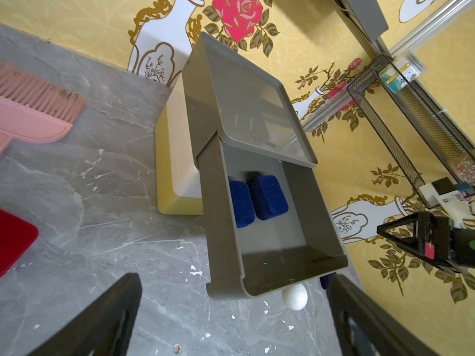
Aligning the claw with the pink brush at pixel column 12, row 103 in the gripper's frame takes 32.4 cm left and 4.1 cm up.
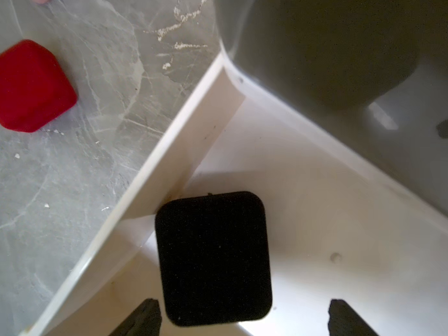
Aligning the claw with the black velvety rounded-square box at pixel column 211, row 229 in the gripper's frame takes 1.4 cm left and 2.4 cm up.
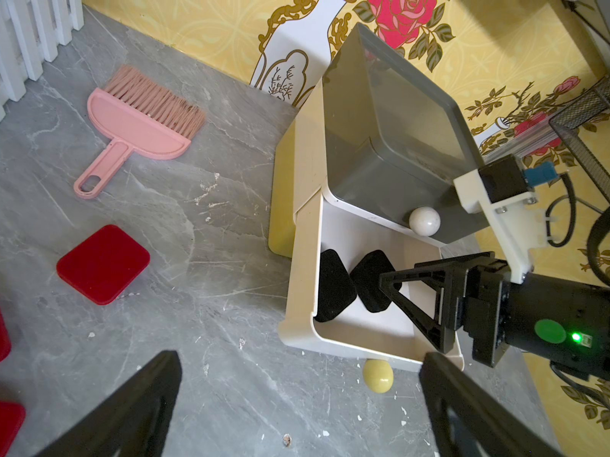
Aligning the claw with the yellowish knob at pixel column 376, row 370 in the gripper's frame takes 7.5 cm right and 13.7 cm down.
